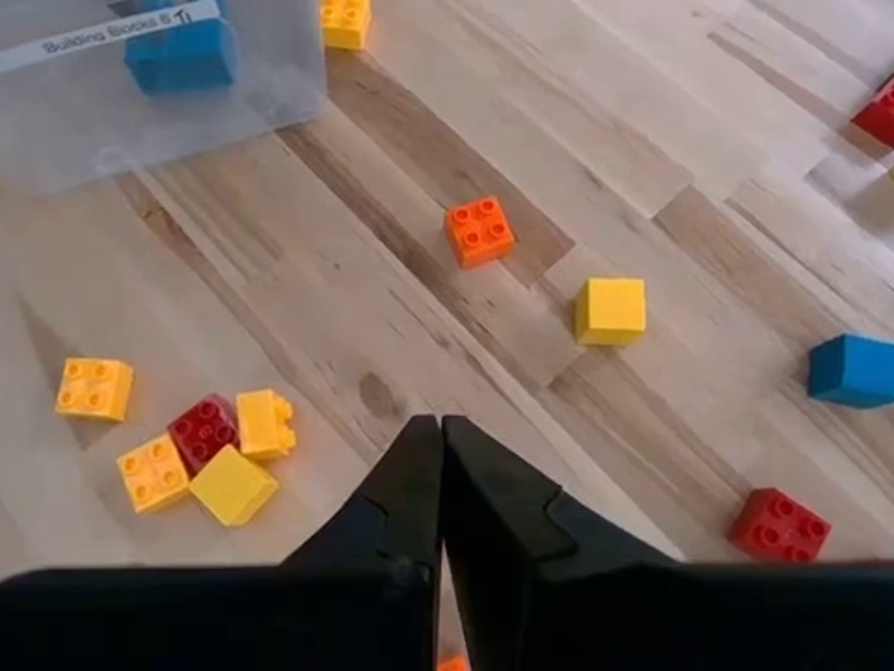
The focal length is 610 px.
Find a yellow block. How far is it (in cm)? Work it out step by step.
Location: (233, 485)
Edges: (210, 463), (257, 510)
Span in the image = √((257 − 210)² + (510 − 463)²) = 66 px
Real span ≈ 3.5 cm
Depth = focal length × real span ÷ span in the image = 610 × 3.5 ÷ 66 = 32.3 cm
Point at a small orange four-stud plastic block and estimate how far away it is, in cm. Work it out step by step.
Location: (481, 235)
Edges: (470, 203), (490, 259)
Span in the image = √((490 − 470)² + (259 − 203)²) = 59 px
Real span ≈ 3.6 cm
Depth = focal length × real span ÷ span in the image = 610 × 3.6 ÷ 59 = 37.2 cm
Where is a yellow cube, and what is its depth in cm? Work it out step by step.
Location: (609, 304)
Edges: (576, 311), (645, 311)
Span in the image = 645 − 576 = 69 px
Real span ≈ 3.5 cm
Depth = focal length × real span ÷ span in the image = 610 × 3.5 ÷ 69 = 30.9 cm
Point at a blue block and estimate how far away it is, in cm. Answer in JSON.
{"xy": [857, 364], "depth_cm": 30.8}
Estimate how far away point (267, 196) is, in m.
0.390
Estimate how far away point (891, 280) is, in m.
0.351
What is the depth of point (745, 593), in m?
0.035
